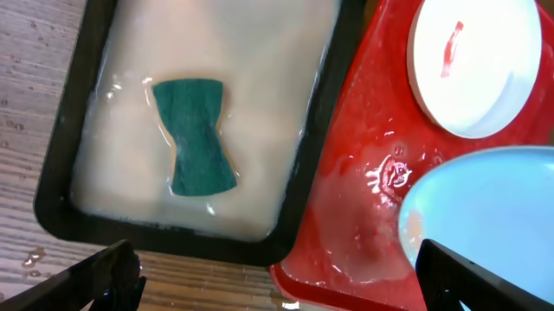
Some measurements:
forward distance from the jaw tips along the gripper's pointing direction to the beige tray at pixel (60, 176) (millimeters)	104
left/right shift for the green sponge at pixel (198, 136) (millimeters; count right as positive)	-66
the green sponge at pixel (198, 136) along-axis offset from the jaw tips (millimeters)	148
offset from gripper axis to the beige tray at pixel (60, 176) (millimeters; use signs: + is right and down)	(-158, 31)
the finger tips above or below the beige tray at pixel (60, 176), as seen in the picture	below
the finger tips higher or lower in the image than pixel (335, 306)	higher
